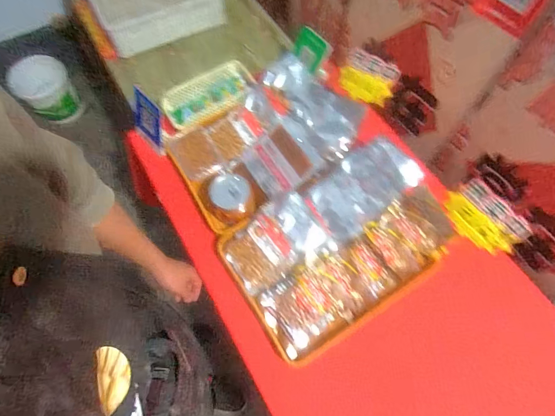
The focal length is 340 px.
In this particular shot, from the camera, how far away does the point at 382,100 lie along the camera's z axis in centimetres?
87.1

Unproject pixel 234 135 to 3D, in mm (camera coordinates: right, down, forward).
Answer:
(-127, -215, 1008)

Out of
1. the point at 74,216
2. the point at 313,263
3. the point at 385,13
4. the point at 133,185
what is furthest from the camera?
the point at 133,185

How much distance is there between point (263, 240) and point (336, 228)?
7.04 inches

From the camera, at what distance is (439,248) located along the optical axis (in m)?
0.813

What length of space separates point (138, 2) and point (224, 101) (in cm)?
73.8

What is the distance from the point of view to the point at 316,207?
0.822 metres

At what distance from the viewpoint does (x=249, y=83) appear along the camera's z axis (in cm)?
105.5

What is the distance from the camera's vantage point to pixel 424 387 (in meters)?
0.912

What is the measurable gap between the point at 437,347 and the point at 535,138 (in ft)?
1.937

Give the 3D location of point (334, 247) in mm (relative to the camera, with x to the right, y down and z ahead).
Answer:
(136, 93, 800)

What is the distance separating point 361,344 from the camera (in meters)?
1.042

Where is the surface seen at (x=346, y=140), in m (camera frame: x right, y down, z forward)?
(0.191, -0.184, 0.928)

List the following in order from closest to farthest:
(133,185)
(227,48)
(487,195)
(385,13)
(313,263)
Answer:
(487,195) < (313,263) < (385,13) < (133,185) < (227,48)

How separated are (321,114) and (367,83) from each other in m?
0.139

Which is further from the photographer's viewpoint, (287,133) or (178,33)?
(178,33)

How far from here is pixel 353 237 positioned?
2.604 ft

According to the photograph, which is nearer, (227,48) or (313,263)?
(313,263)

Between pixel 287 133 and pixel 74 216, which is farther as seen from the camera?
pixel 287 133

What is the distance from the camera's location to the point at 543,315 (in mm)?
849

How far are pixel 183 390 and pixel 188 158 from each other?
658 millimetres

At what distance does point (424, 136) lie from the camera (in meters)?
1.060

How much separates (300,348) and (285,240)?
0.811ft
